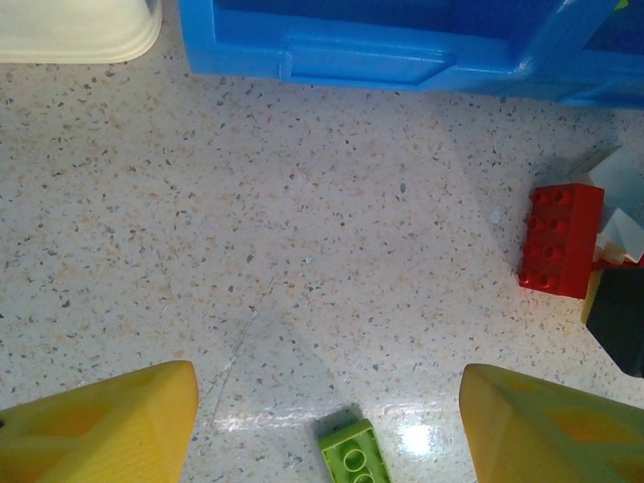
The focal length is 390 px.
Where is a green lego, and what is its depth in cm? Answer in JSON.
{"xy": [352, 453], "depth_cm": 21.8}
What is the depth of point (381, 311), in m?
0.227
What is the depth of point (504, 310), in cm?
24.5
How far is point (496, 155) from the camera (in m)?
0.237
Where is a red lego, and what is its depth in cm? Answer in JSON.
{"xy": [567, 210], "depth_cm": 21.9}
